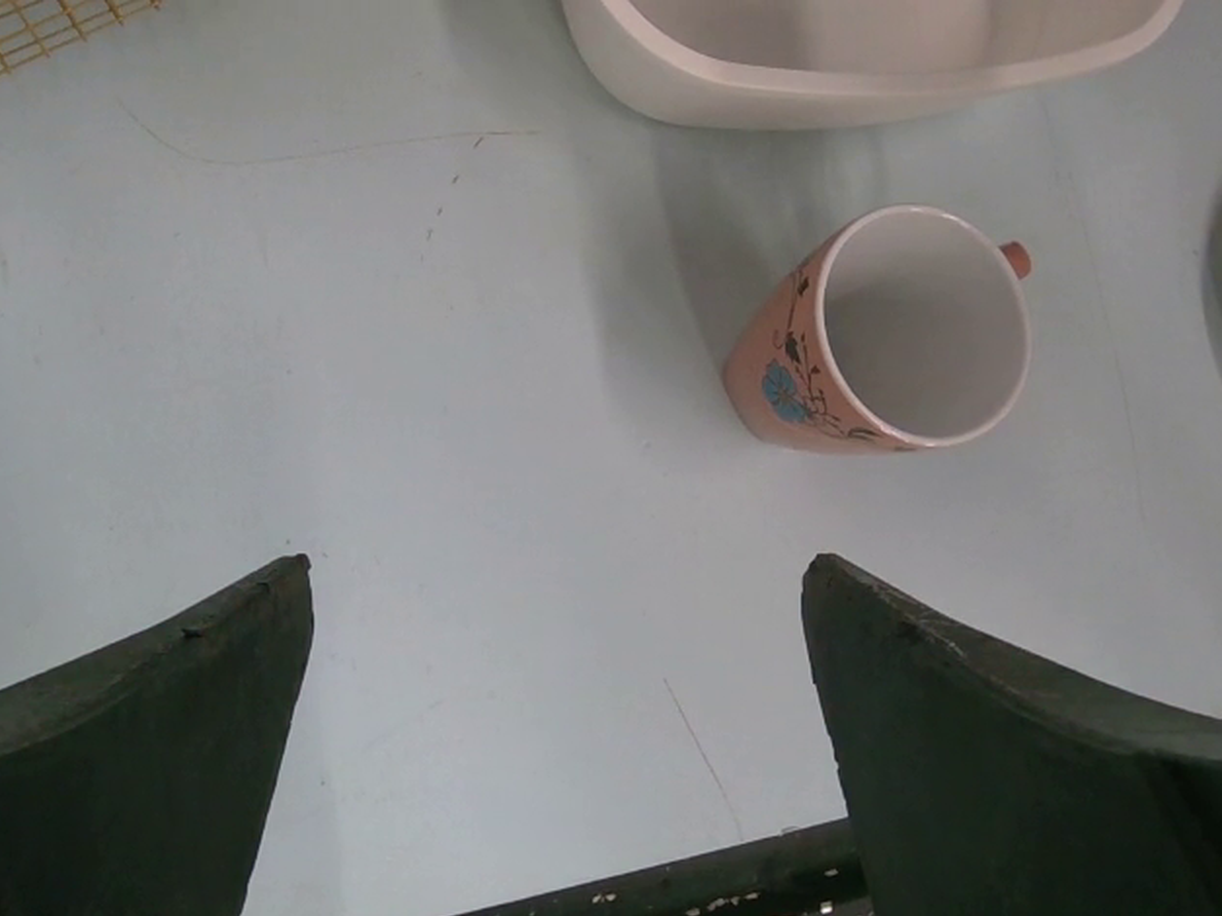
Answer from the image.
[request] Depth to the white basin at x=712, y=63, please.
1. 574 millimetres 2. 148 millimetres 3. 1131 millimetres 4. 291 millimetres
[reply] 4.
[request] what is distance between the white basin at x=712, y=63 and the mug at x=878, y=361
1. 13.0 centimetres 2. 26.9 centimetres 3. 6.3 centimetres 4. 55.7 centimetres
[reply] 1.
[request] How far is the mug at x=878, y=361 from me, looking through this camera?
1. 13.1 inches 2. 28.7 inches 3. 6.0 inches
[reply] 1.
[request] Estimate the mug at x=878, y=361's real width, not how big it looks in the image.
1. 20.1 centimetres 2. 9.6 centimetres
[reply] 2.
